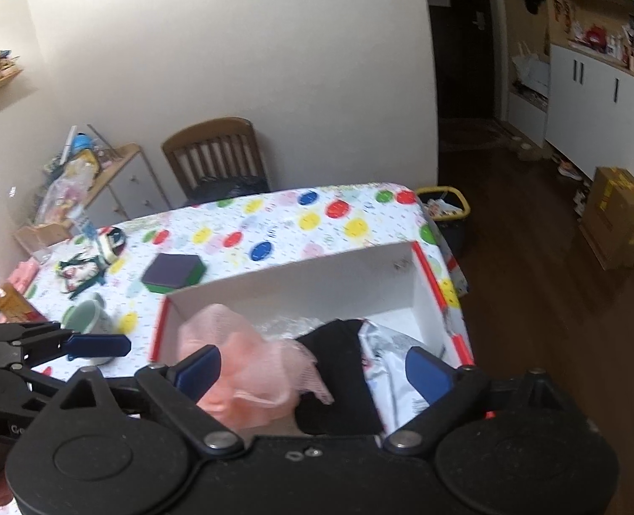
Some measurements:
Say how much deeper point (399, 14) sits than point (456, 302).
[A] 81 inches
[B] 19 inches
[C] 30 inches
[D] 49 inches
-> [B] 19 inches
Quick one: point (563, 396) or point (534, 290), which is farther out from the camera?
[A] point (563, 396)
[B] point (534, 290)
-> [B] point (534, 290)
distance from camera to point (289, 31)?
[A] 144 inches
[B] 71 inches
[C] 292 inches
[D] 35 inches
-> [D] 35 inches
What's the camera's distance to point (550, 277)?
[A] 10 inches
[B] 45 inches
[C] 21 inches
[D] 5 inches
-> [B] 45 inches
